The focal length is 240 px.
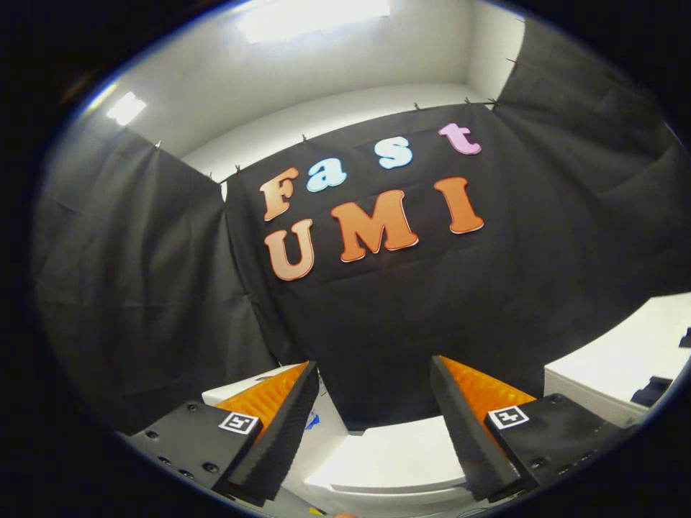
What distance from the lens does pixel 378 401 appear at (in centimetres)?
113.5

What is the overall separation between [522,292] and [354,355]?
0.995 metres

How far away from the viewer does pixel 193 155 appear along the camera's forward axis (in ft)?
7.839

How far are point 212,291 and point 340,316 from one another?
2.879ft

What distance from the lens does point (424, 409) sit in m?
1.031

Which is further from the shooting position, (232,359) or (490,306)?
(232,359)

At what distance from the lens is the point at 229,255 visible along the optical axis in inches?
61.86

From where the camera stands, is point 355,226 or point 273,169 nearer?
point 355,226

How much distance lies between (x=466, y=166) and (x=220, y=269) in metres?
1.750

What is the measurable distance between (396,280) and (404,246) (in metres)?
0.211

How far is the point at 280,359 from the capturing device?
1430 mm

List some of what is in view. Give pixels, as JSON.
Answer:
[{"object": "toilet lid", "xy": [396, 456]}]

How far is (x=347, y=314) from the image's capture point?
4.145 feet

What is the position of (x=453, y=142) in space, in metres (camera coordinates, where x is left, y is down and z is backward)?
(-0.652, -0.865, -1.216)

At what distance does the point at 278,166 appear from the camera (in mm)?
1642

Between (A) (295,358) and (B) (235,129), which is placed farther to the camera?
(B) (235,129)

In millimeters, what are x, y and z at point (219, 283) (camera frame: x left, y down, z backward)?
(873, 182, -1448)

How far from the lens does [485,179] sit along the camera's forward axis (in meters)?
1.104
